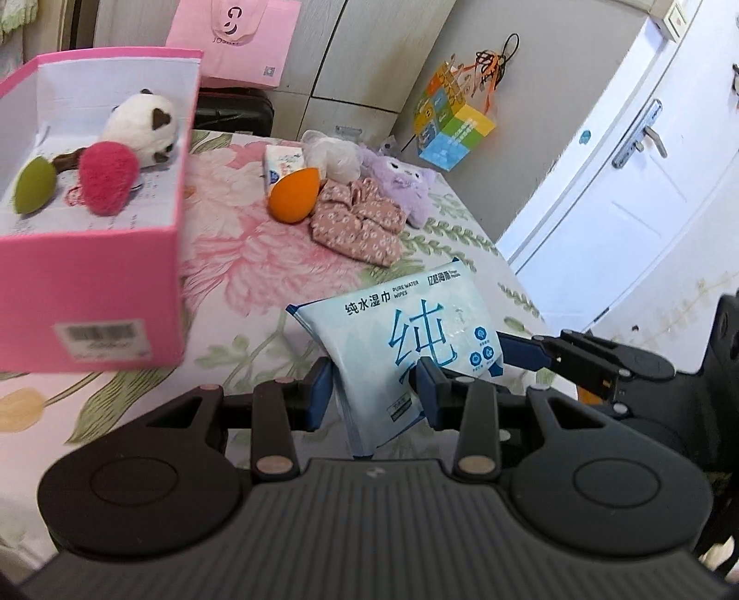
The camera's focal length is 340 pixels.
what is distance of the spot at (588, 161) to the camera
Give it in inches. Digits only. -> 24.7
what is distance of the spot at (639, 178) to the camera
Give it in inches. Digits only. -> 27.2
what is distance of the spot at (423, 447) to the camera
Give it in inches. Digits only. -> 8.2
